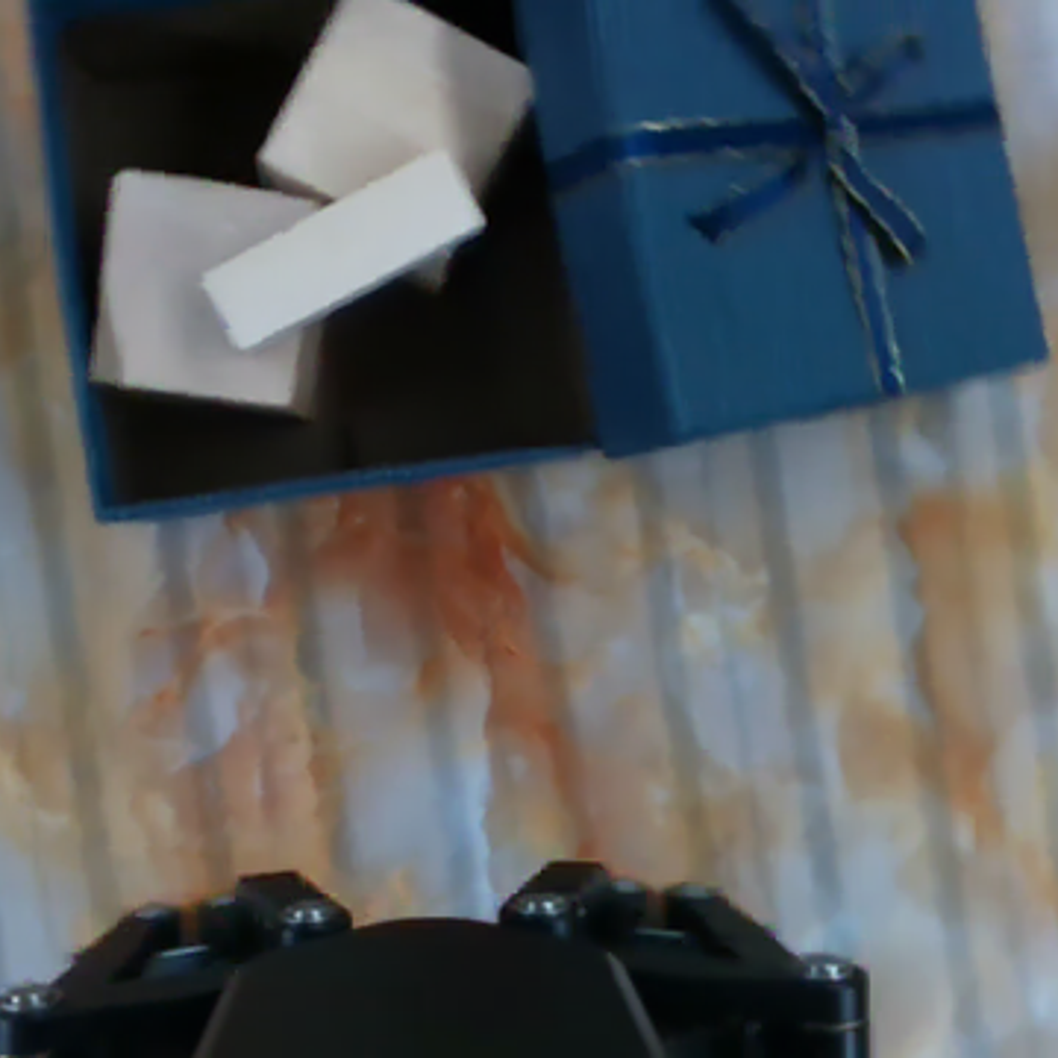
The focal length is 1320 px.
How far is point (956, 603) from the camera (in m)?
0.444
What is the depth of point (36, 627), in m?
0.445
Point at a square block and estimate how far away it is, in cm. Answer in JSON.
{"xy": [183, 218], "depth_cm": 37.9}
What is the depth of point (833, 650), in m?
0.445
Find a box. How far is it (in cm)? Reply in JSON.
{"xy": [771, 136], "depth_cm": 36.5}
